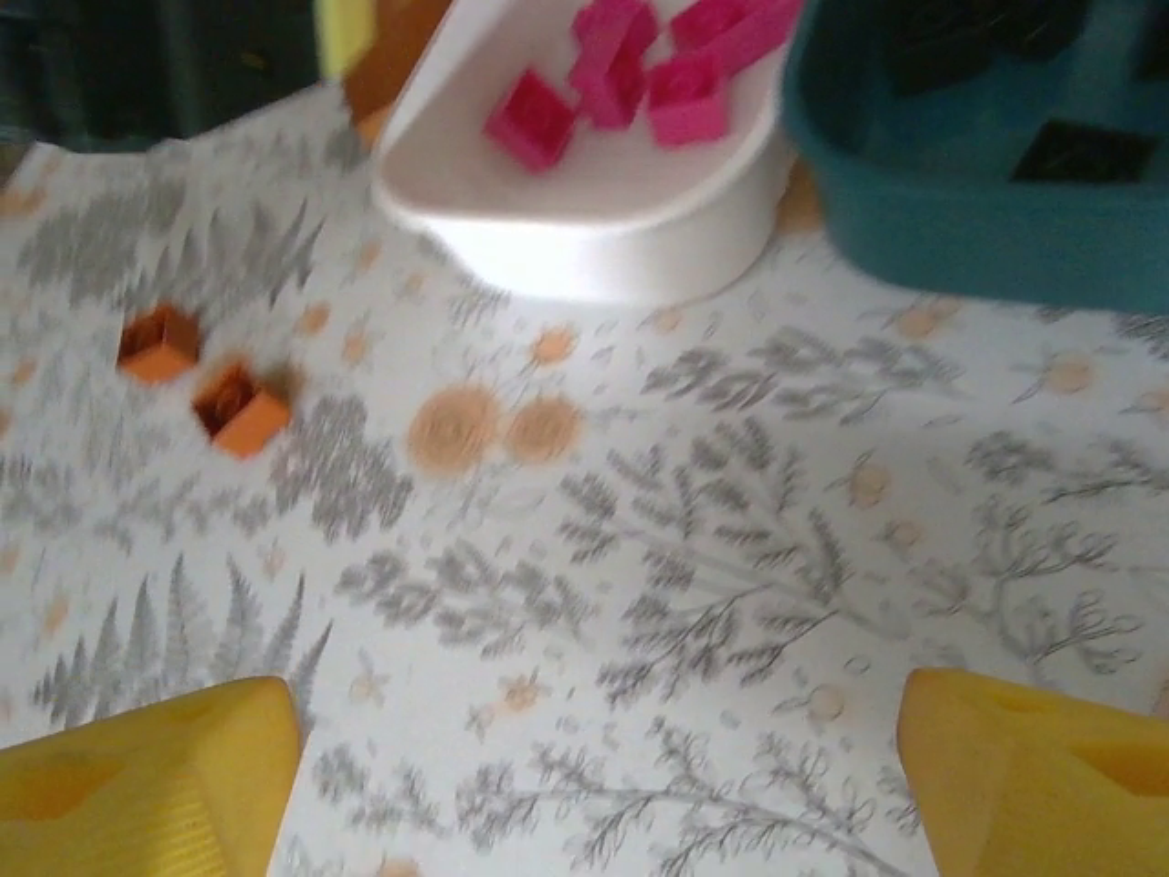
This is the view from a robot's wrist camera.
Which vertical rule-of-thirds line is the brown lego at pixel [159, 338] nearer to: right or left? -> left
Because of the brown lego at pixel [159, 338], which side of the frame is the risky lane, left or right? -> left
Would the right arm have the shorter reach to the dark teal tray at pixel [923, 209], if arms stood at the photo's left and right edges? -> yes
